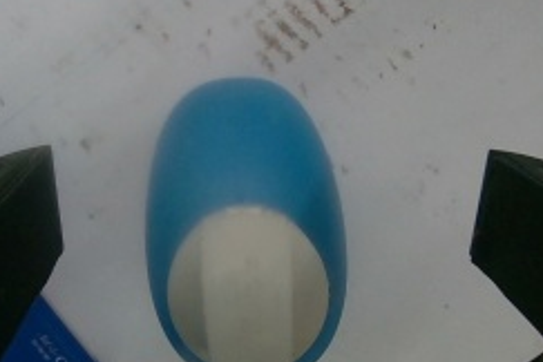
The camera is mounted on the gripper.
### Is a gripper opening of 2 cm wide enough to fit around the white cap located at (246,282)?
no

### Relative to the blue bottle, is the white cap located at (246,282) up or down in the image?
down

